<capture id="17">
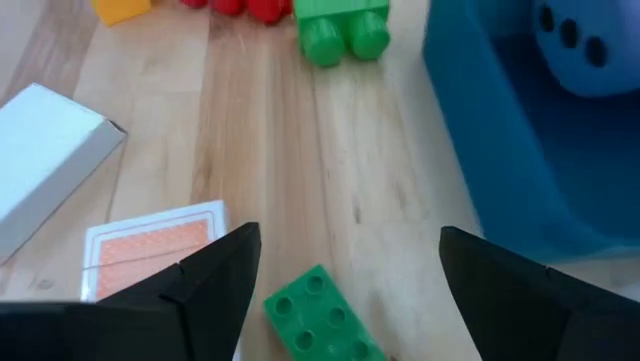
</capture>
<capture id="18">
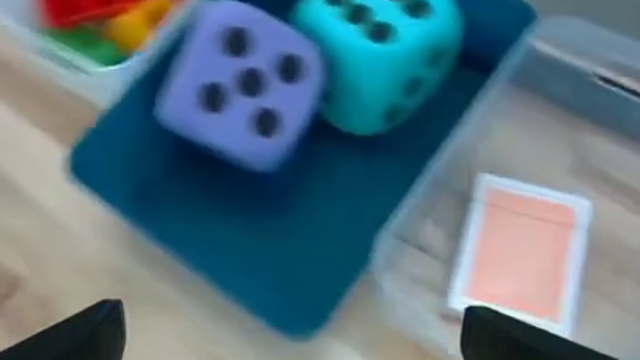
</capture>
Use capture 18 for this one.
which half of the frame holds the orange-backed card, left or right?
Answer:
Right
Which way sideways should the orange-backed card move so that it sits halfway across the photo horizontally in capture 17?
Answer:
Right
